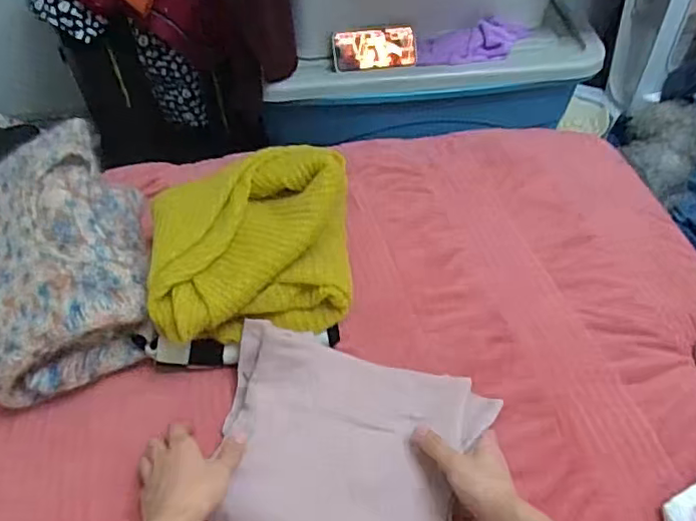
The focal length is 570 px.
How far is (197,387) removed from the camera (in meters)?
0.62

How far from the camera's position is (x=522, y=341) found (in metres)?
0.67

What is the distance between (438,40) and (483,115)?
17.4cm

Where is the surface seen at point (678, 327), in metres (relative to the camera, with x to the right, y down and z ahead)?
(0.402, 0.081, 0.690)

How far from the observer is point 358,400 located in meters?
0.58

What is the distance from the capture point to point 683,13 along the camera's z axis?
1.26m

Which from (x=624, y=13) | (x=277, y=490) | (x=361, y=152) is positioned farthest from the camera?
(x=624, y=13)

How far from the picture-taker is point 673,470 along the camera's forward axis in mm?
567

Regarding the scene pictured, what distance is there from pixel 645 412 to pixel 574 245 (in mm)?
237

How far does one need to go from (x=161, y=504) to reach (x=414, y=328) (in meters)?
0.34

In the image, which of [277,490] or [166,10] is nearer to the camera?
[277,490]

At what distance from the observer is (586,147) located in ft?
3.05

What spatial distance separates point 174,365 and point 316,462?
197 mm

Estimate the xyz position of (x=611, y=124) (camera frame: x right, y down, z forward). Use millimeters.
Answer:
(689, -356, 1486)

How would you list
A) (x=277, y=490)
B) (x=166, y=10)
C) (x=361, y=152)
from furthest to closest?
1. (x=166, y=10)
2. (x=361, y=152)
3. (x=277, y=490)

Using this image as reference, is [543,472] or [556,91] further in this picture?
[556,91]

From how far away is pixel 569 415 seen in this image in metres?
0.61

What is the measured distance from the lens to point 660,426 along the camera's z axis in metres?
0.60

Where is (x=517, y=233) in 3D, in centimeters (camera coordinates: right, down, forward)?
(22.8, -3.6, 76.2)

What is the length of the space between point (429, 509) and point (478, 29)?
3.028ft

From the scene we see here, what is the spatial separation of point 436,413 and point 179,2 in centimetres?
88.4

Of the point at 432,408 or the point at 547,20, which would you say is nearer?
the point at 432,408

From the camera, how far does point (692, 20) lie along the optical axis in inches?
52.81
